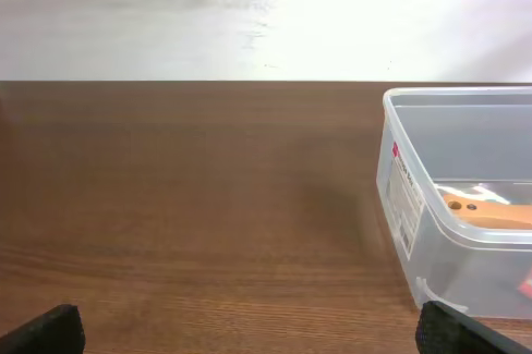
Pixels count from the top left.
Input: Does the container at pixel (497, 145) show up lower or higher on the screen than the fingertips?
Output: Higher
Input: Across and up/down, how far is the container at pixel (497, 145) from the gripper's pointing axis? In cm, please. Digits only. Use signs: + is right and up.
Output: [+23.7, -3.3]
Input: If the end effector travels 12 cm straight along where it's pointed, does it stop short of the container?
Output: Yes
